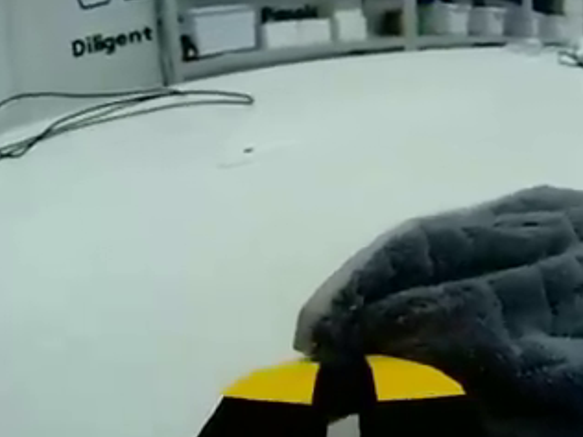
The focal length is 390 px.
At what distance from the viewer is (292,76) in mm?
762

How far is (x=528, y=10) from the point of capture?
2711mm

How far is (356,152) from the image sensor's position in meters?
0.334

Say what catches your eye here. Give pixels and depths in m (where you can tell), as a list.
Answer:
- table [76, 281]: 0.199 m
- black cable [104, 115]

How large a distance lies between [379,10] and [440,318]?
313.9cm

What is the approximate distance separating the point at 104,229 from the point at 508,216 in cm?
24.4

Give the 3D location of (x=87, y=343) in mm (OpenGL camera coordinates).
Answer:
(-94, -58, -155)

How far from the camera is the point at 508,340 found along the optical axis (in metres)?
0.100

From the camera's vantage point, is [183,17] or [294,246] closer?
[294,246]

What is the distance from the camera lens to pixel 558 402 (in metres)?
0.083

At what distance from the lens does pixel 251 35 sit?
2.138m

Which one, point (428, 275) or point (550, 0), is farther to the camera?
point (550, 0)

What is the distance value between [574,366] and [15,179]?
20.27 inches

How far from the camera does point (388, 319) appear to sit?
114mm

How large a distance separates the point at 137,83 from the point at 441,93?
2.257m

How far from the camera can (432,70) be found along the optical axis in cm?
72.5

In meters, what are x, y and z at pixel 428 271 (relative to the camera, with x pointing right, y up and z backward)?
(0.045, -0.018, -0.125)

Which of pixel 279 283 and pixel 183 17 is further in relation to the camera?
pixel 183 17
